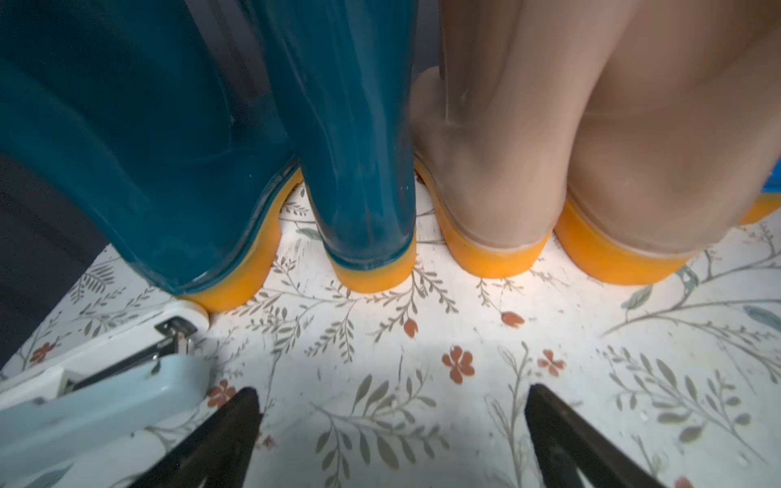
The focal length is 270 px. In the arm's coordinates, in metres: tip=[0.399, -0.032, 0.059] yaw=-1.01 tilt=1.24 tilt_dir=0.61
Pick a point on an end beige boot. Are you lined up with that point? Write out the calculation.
End beige boot: pixel (497, 105)
Spot straight below the gripper: (401, 428)
Gap right in the picture: about 0.048 m
Gap up in the picture: about 0.078 m
Picture right, in the arm's axes = (cos(yaw), sin(yaw)) = (cos(-1.01), sin(-1.01)) = (0.532, -0.847)
Picture up, in the arm's axes = (-sin(yaw), cos(yaw)) = (0.847, 0.532)
Move = gap right * picture right + gap up * picture up = 0.048 * (0.532, -0.847) + 0.078 * (0.847, 0.532) = (0.092, 0.001) m
Target = tip + move = (0.399, -0.032) + (0.092, 0.001) = (0.491, -0.031) m
Distance to move = sqrt(0.092^2 + 0.001^2) = 0.092 m
Lined up (within 0.02 m)? 0.092 >= 0.02, so no
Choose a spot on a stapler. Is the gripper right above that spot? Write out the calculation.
Stapler: pixel (126, 380)
Spot straight below the gripper: (401, 428)
Gap right in the picture: about -0.127 m
Gap up in the picture: about 0.016 m
Picture right, in the arm's axes = (cos(yaw), sin(yaw)) = (cos(-1.01), sin(-1.01)) = (0.532, -0.847)
Picture up, in the arm's axes = (-sin(yaw), cos(yaw)) = (0.847, 0.532)
Move = gap right * picture right + gap up * picture up = -0.127 * (0.532, -0.847) + 0.016 * (0.847, 0.532) = (-0.054, 0.116) m
Target = tip + move = (0.399, -0.032) + (-0.054, 0.116) = (0.345, 0.084) m
Distance to move = sqrt((-0.054)^2 + 0.116^2) = 0.128 m
Lined up (within 0.02 m)? 0.128 >= 0.02, so no
